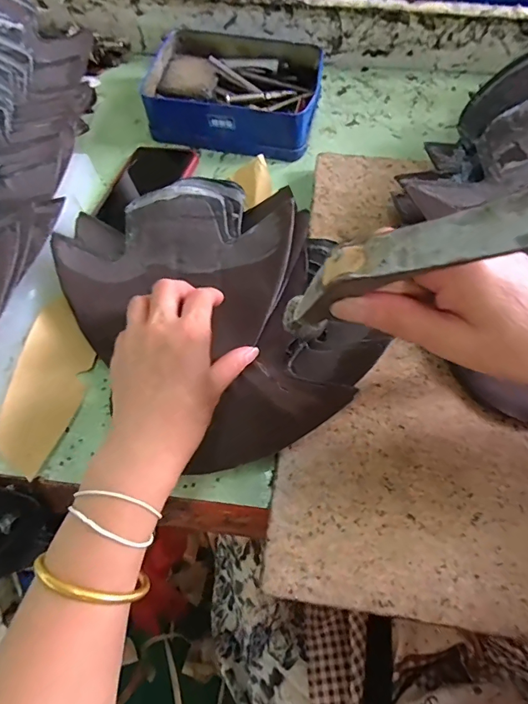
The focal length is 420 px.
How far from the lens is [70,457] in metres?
0.32

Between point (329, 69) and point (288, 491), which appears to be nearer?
point (288, 491)

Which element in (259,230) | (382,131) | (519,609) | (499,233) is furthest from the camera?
(382,131)

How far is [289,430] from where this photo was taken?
0.951ft

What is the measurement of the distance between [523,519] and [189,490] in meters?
0.23

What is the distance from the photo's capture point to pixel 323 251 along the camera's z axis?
346mm

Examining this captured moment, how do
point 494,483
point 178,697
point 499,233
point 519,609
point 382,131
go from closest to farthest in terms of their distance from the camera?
point 499,233, point 519,609, point 494,483, point 382,131, point 178,697

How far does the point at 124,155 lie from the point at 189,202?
0.533ft

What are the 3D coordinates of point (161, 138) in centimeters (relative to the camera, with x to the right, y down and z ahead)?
(-11.1, -23.2, 45.1)

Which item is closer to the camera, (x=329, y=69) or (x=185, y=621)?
(x=329, y=69)

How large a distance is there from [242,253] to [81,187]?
0.20 meters

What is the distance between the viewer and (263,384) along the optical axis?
310 mm

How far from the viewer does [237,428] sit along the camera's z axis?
299 millimetres

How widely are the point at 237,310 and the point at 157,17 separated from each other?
1.323ft

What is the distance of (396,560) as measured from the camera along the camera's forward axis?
0.867 feet

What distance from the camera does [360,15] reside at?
17.92 inches

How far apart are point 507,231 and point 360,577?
8.61 inches

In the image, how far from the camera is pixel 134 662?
838 mm

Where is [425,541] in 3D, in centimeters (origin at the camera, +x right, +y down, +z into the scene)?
(10.4, 12.2, 26.8)

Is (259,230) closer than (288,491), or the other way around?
(288,491)

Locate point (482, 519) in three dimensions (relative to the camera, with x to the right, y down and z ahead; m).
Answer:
(0.143, 0.110, 0.272)

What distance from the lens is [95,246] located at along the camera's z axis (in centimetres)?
35.4

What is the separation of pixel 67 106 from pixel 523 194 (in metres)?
0.45
